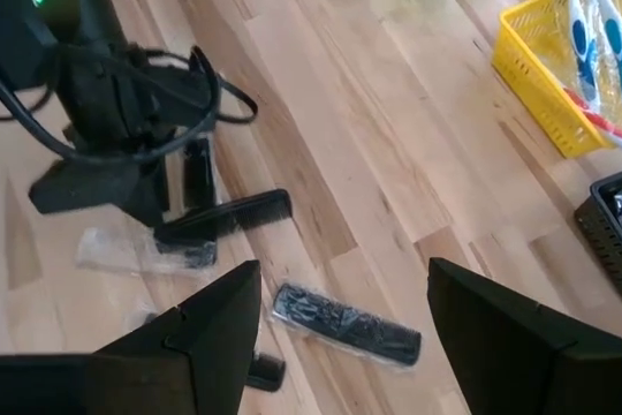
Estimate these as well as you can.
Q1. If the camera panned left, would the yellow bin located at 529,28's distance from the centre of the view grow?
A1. yes

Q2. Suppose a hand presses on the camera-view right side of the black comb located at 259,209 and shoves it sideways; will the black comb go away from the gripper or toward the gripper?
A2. away from the gripper

